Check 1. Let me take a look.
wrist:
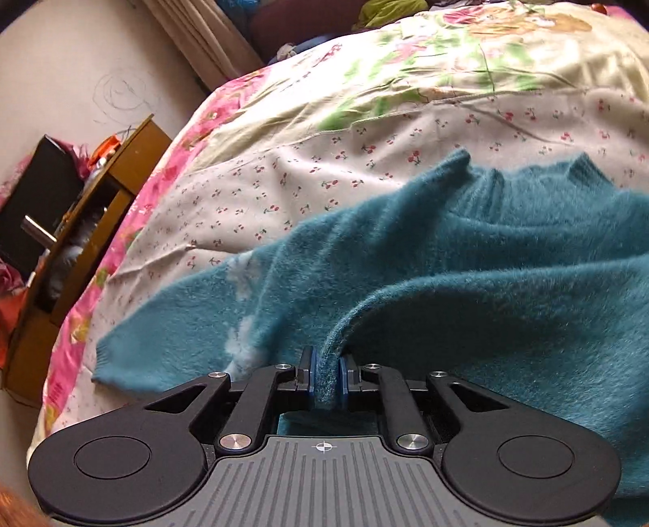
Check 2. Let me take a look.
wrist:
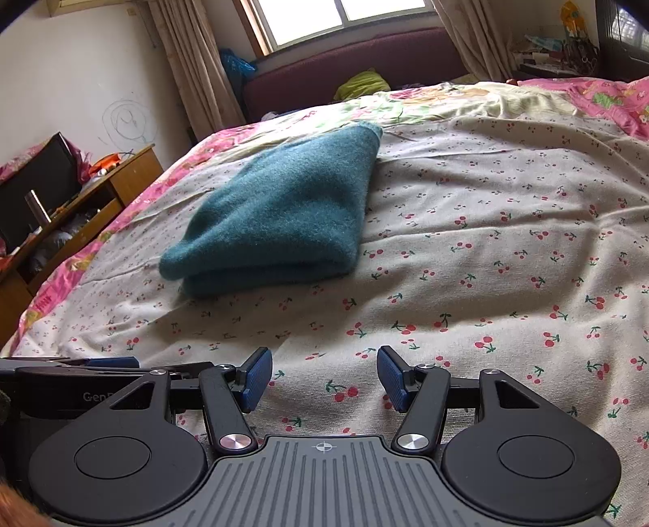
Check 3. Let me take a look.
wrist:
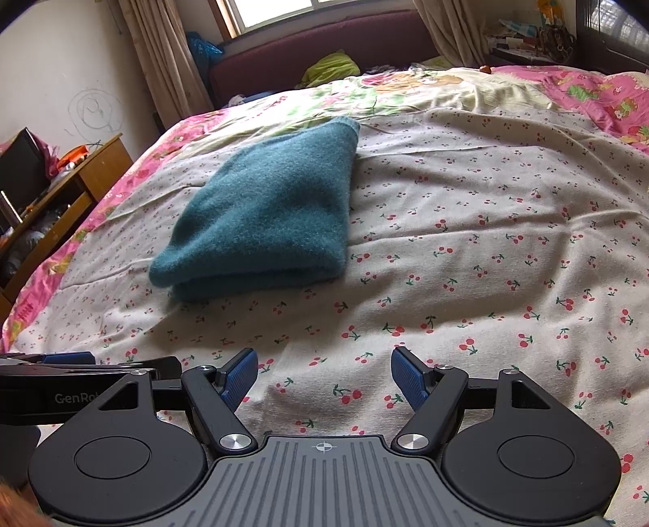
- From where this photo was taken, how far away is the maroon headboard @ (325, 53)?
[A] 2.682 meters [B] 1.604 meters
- B
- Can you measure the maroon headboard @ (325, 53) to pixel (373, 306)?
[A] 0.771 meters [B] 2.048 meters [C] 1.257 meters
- B
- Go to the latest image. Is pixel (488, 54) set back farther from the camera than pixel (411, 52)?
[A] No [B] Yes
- A
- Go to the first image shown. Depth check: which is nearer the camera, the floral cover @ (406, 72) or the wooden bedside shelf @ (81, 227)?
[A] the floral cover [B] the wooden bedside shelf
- A
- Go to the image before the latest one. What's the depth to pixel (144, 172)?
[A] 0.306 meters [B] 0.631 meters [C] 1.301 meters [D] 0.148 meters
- C
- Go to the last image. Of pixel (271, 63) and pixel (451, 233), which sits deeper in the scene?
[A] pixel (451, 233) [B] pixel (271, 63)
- B
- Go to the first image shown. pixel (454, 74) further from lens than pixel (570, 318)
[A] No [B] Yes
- B
